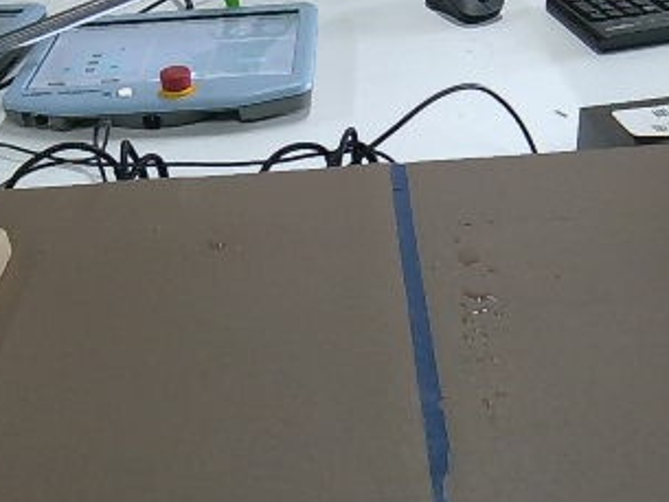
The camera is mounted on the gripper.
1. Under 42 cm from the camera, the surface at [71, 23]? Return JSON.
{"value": false}
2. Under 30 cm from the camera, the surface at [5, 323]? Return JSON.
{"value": false}
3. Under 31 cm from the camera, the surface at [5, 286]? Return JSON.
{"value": false}
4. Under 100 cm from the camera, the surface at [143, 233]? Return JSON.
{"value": true}
